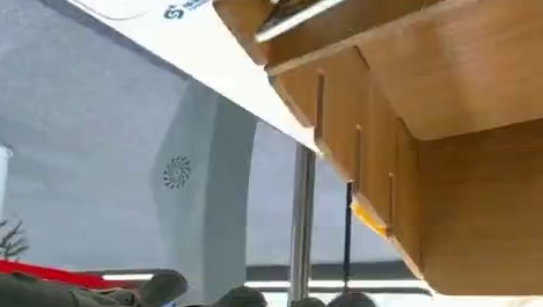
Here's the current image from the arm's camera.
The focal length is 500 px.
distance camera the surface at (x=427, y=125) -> Its depth is about 0.207 metres.
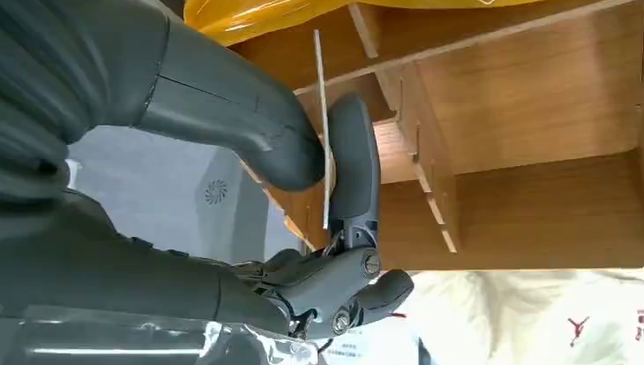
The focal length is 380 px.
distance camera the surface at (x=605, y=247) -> Its depth is about 0.189 metres.
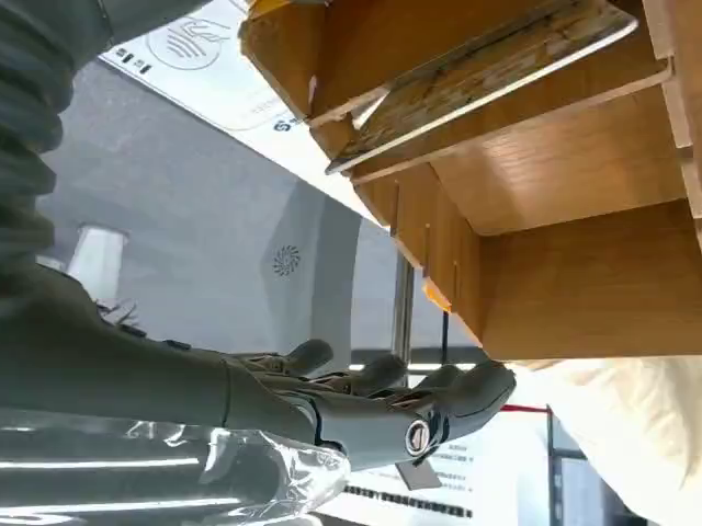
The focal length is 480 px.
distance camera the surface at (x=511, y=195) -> Its depth is about 0.211 metres.
